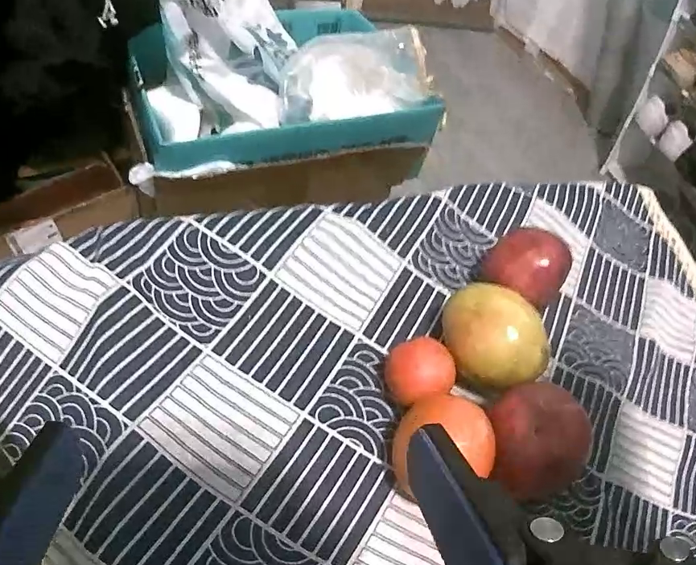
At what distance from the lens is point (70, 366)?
0.882ft

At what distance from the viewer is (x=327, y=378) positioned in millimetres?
322

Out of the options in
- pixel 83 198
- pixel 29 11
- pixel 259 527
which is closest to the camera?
pixel 259 527

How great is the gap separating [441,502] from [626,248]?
0.465 metres

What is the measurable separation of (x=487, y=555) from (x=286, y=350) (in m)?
0.260

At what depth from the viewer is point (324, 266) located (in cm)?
36.2

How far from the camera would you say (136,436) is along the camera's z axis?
248mm

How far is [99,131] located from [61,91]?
0.523 feet

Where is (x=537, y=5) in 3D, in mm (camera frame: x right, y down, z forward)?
(771, -1023, 1559)

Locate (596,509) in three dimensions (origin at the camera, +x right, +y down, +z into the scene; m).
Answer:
(0.188, 0.156, 0.297)

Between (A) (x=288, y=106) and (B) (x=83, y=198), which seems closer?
(A) (x=288, y=106)

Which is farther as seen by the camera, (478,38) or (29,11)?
(478,38)

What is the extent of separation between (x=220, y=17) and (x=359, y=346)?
14.64 inches

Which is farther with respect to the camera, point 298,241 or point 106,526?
point 298,241

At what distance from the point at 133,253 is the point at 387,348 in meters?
0.193

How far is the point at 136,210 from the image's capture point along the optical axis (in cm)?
68.2

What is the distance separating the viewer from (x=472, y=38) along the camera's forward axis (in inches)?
66.00

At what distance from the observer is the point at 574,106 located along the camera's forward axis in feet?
4.947

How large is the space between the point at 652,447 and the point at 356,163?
440 millimetres

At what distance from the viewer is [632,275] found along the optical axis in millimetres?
441

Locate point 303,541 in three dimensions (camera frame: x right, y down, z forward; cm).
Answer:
(-1.9, 14.6, 25.2)

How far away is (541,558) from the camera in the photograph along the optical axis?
0.228ft

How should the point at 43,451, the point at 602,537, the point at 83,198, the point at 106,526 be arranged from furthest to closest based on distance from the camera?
the point at 83,198 → the point at 602,537 → the point at 106,526 → the point at 43,451
